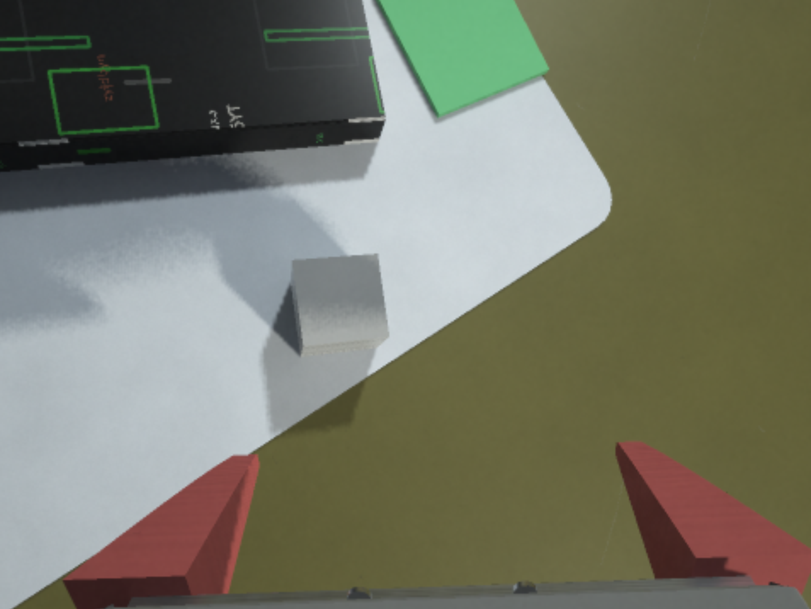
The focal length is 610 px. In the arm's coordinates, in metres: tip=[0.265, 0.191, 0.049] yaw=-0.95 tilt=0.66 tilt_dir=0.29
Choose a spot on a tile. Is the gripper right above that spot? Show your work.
Tile: at (461, 34)
Going straight down, the gripper lands at: (394, 447)
Error right in the image ~ 0.035 m
Error up in the image ~ 0.184 m
Image right, in the arm's axes = (cos(yaw), sin(yaw)) = (cos(-0.95), sin(-0.95)) = (0.582, -0.813)
Image up, in the arm's axes = (-sin(yaw), cos(yaw)) = (0.813, 0.582)
Move = error right * image right + error up * image up = 0.035 * (0.582, -0.813) + 0.184 * (0.813, 0.582) = (0.170, 0.079) m
New position = tip + move = (0.265, 0.191) + (0.170, 0.079) = (0.435, 0.270) m
Distance to move = sqrt(0.170**2 + 0.079**2) = 0.187 m
Lined up (within 0.02 m)? 0.187 >= 0.02, so no
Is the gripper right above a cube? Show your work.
Cube: at (339, 303)
Going straight down, the gripper lands at: (394, 447)
Error right in the image ~ -0.025 m
Error up in the image ~ 0.054 m
Image right, in the arm's axes = (cos(yaw), sin(yaw)) = (cos(-0.95), sin(-0.95)) = (0.582, -0.813)
Image up, in the arm's axes = (-sin(yaw), cos(yaw)) = (0.813, 0.582)
Move = error right * image right + error up * image up = -0.025 * (0.582, -0.813) + 0.054 * (0.813, 0.582) = (0.029, 0.052) m
New position = tip + move = (0.265, 0.191) + (0.029, 0.052) = (0.294, 0.243) m
Distance to move = sqrt(0.029**2 + 0.052**2) = 0.060 m
Lined up (within 0.02 m)? 0.060 >= 0.02, so no
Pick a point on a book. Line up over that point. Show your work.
Book: at (124, 65)
Going straight down, the gripper lands at: (394, 447)
Error right in the image ~ -0.100 m
Error up in the image ~ 0.143 m
Image right, in the arm's axes = (cos(yaw), sin(yaw)) = (cos(-0.95), sin(-0.95)) = (0.582, -0.813)
Image up, in the arm's axes = (-sin(yaw), cos(yaw)) = (0.813, 0.582)
Move = error right * image right + error up * image up = -0.100 * (0.582, -0.813) + 0.143 * (0.813, 0.582) = (0.058, 0.165) m
New position = tip + move = (0.265, 0.191) + (0.058, 0.165) = (0.323, 0.356) m
Distance to move = sqrt(0.058**2 + 0.165**2) = 0.175 m
Lined up already (within 0.02 m)? 0.175 >= 0.02, so no
